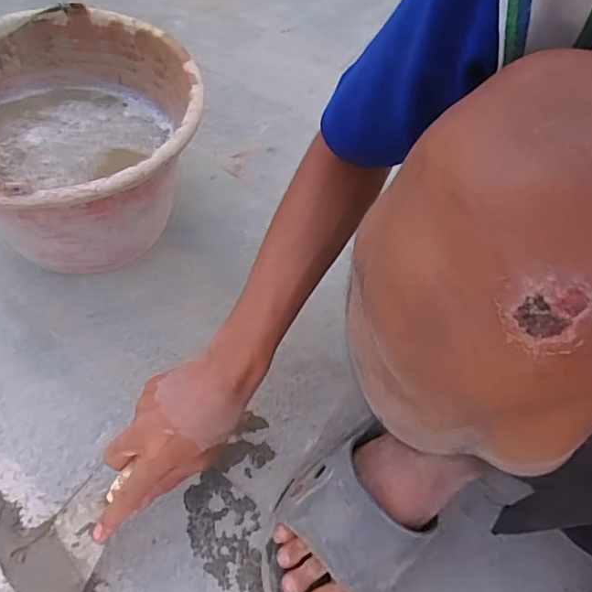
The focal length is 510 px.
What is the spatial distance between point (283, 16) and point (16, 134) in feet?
1.930

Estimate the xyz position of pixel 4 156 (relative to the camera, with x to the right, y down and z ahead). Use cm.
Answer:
(-31.1, -14.9, 51.1)

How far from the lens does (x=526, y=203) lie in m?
0.128

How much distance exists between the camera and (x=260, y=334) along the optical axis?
0.413 metres

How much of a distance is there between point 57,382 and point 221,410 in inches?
8.81

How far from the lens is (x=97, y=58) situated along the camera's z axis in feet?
1.889

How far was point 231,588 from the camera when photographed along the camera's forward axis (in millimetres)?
474

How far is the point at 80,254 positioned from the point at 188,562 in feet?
1.034

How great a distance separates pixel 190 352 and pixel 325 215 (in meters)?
0.247

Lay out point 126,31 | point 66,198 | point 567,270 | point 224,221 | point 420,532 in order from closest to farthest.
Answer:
point 567,270
point 66,198
point 420,532
point 126,31
point 224,221

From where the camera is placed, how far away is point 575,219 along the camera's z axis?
12.5 centimetres

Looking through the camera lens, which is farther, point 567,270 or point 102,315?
point 102,315

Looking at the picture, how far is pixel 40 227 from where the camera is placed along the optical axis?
47.5 centimetres

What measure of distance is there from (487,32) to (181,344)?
0.459 m

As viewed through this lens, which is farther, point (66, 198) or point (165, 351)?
point (165, 351)

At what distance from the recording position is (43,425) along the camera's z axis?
509mm

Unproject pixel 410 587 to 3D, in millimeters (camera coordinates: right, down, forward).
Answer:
(97, 248, 493)

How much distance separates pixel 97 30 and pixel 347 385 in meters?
0.496

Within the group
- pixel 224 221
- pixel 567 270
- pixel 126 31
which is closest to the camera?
pixel 567 270

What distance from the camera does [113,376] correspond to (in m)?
0.542

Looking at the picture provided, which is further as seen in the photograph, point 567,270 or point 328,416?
point 328,416

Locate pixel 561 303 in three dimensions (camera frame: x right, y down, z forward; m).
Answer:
(0.064, 0.001, 0.129)

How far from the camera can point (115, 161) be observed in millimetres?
543
